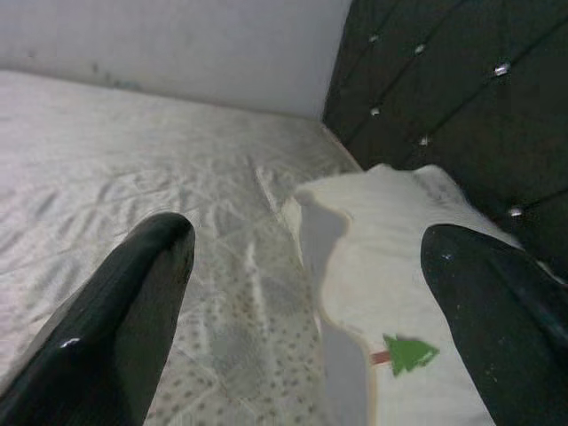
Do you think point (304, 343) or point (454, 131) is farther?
point (454, 131)

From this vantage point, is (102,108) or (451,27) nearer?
(451,27)

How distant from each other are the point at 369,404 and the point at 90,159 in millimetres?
712

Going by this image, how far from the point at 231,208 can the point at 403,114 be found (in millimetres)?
469

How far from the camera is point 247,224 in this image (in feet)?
2.206

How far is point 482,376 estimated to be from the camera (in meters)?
0.077

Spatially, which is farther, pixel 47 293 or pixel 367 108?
pixel 367 108

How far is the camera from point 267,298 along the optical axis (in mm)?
518

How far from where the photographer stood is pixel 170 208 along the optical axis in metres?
0.659

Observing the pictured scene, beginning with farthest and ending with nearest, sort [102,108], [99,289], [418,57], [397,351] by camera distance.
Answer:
[102,108], [418,57], [397,351], [99,289]

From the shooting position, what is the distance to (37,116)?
0.877 metres

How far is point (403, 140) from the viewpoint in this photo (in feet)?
2.783

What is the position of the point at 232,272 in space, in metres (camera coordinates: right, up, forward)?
(-0.088, -0.091, 0.548)

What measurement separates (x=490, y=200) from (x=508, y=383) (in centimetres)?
61.1

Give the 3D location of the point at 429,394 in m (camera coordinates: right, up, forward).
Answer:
(0.114, -0.149, 0.294)

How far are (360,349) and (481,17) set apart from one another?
2.106 ft

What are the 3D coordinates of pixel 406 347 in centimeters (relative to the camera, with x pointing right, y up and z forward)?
(10.6, -12.3, 32.9)

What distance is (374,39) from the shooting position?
1018 mm

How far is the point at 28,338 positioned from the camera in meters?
0.380

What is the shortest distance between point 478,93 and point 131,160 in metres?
0.707

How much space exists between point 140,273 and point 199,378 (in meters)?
0.366

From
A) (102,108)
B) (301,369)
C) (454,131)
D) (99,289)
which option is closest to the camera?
(99,289)

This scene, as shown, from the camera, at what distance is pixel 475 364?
0.079 m
